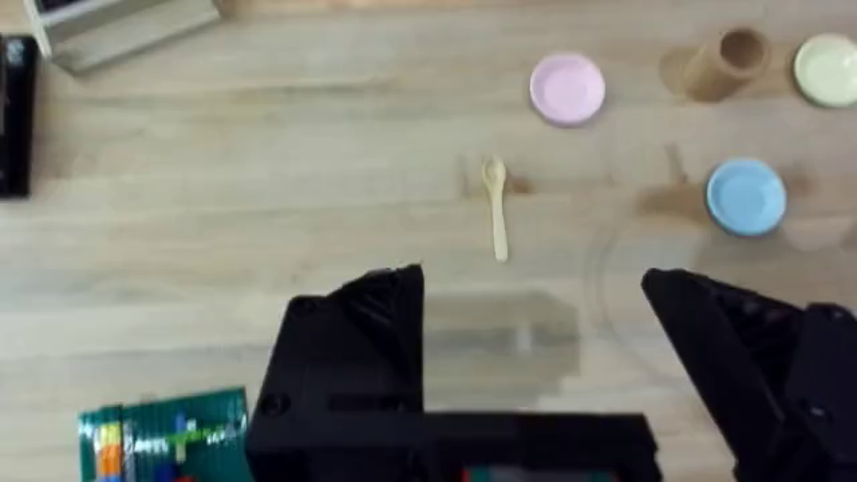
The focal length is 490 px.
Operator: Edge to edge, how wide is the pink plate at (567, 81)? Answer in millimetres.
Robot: My estimate is 78 mm.
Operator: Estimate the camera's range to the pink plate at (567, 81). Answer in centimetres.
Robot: About 52.2 cm.
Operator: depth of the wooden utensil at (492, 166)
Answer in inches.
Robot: Close to 20.2 in.
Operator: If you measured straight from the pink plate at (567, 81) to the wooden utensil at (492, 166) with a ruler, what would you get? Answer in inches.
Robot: They're about 4.9 in apart.
